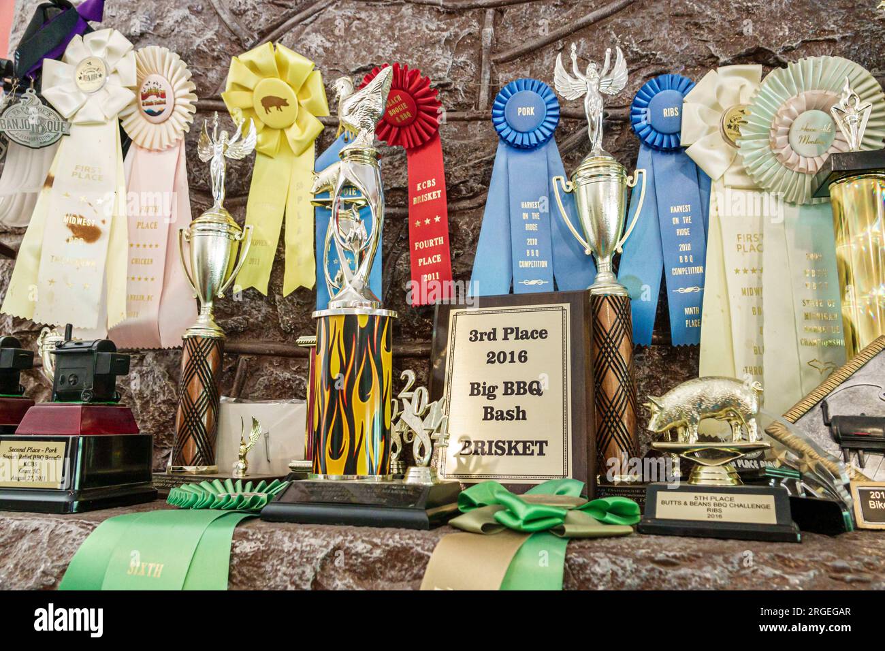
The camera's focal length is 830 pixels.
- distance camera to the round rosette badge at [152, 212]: 905 mm
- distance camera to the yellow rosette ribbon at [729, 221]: 782 mm
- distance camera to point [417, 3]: 928 mm
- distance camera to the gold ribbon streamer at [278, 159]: 895 mm
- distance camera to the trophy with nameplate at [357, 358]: 639 mm
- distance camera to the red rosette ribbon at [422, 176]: 857 mm
